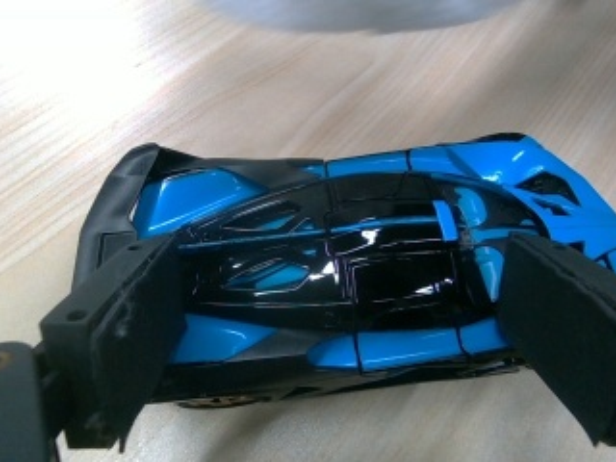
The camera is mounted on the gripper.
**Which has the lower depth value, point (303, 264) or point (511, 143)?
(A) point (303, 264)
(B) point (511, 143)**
(A)

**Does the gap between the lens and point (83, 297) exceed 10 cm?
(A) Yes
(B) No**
(B)

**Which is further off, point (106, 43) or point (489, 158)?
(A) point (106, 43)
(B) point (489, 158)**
(A)

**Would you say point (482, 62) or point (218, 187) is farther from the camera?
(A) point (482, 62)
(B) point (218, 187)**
(A)

